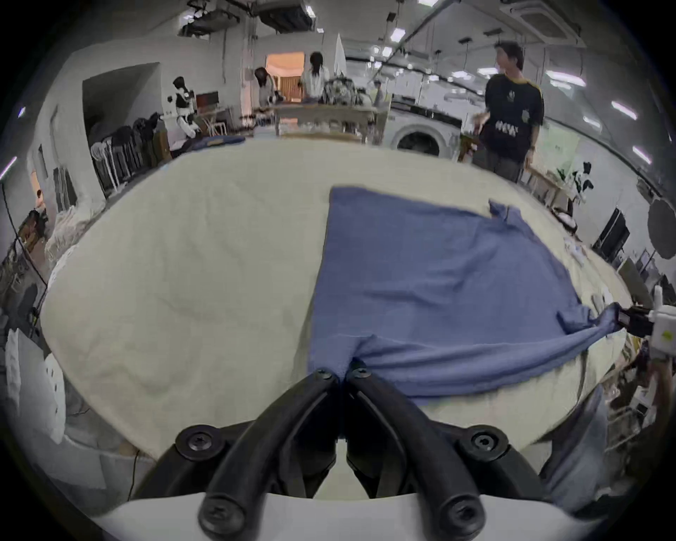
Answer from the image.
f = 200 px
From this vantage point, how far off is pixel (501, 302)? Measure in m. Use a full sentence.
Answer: Pixel (501, 302) lies at roughly 0.257 m from the camera.
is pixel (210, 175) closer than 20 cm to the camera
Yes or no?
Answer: No
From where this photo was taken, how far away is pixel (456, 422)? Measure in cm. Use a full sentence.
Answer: Relative to the camera, pixel (456, 422) sits at a depth of 13.6 cm.
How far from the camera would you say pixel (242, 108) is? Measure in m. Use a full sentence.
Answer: From where the picture was taken, pixel (242, 108) is about 3.855 m away.
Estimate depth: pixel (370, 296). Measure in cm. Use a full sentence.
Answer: The distance between the lens and pixel (370, 296) is 25.1 cm.
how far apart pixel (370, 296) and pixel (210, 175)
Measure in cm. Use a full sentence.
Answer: Pixel (370, 296) and pixel (210, 175) are 55.3 cm apart.
